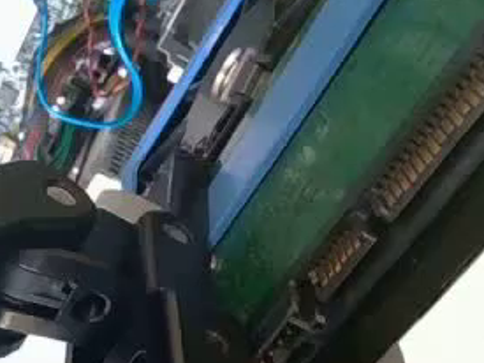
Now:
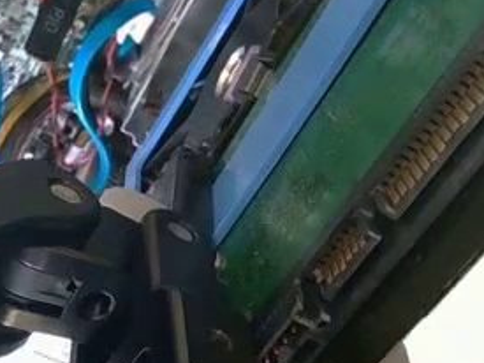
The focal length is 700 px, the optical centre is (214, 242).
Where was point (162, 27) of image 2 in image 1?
out of view
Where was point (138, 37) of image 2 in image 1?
out of view
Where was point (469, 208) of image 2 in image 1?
on the gripper
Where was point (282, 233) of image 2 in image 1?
moved
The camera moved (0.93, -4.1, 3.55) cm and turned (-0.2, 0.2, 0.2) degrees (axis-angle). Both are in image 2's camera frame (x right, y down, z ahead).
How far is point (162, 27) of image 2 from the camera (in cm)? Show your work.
Same point in image 1: out of view, so can't triangulate
Depth by eye ≈ 28.3 cm
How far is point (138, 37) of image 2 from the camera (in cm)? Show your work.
Same point in image 1: out of view, so can't triangulate
Depth by eye ≈ 32.0 cm
